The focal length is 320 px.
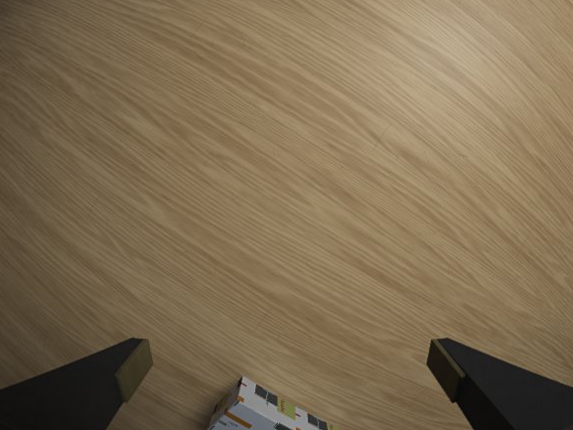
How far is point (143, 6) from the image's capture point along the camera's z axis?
0.199m

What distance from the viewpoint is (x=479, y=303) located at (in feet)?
0.729

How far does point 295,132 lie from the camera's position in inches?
8.26

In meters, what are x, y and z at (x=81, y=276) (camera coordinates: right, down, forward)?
(-0.164, 0.050, 0.221)

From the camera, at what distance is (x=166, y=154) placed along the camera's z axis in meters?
0.211

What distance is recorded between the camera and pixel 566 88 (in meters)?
0.202

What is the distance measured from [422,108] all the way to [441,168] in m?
0.045

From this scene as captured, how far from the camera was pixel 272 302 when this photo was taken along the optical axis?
22.2cm

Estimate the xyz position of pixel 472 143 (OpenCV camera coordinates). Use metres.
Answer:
(0.138, -0.053, 0.209)

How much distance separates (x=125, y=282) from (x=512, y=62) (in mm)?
358

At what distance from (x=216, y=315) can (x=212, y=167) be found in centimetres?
10.5

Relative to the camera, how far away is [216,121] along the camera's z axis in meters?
0.209

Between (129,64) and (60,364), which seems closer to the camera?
(129,64)

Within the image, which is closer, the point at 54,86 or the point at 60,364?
the point at 54,86

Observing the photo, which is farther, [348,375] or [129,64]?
[348,375]

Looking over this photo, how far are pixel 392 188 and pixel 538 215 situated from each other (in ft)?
0.460

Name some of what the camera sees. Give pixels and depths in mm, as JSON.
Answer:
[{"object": "box", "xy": [269, 422], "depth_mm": 198}]

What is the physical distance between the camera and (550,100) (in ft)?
0.670
